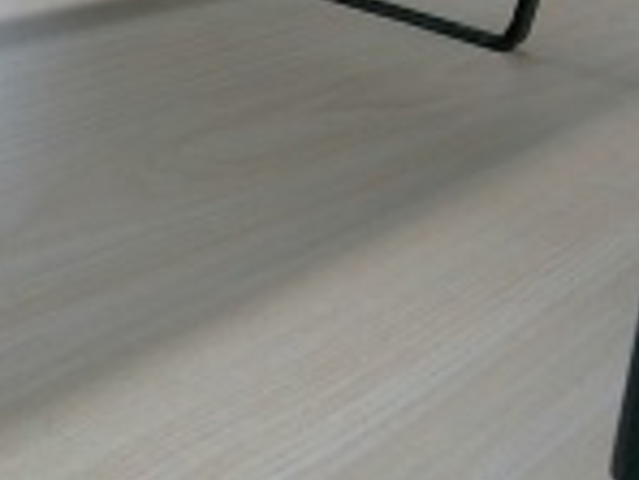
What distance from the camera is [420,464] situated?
0.656 ft

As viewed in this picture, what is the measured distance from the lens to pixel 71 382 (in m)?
0.201

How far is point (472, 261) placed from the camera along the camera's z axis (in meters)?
0.279

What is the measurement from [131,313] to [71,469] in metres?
0.056

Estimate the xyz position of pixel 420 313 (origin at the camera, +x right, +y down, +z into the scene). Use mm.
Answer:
(24, 19, 250)

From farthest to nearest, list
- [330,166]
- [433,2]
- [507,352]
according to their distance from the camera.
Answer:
1. [433,2]
2. [330,166]
3. [507,352]

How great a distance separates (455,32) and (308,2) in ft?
0.255

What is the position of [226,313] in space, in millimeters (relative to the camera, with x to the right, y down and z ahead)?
(-23, 18, 235)

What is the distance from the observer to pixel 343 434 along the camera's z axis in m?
0.203

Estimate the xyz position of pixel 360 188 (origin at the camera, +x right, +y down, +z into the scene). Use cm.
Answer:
(1.2, -1.7, 30.9)

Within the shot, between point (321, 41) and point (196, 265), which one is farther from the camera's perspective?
point (321, 41)

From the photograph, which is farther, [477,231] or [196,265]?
[477,231]

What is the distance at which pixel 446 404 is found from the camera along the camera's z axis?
21.9 cm

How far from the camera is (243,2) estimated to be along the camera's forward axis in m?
0.482

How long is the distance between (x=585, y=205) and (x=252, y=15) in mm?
206

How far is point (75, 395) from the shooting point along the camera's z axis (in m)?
0.197

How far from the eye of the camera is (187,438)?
19.3cm

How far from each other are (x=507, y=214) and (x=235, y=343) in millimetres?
118

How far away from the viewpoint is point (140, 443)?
0.189m

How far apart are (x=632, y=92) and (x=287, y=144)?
17.2cm

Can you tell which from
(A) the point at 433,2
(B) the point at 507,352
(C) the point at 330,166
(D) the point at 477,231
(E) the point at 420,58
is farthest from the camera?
(A) the point at 433,2

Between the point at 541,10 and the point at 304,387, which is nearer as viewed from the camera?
the point at 304,387
